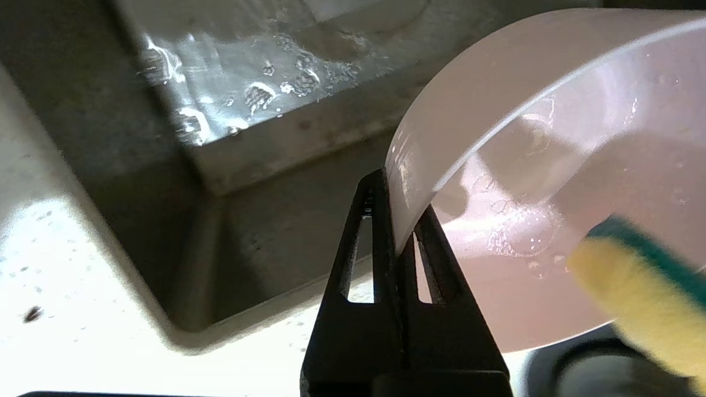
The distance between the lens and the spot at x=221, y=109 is 37.5 cm.
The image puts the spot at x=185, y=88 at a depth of 36.1 cm.
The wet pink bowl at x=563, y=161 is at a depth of 15.3 cm.
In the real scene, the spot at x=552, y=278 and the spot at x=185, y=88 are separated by 34.0 cm, point to point.
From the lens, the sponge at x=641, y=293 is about 9.8 cm away.
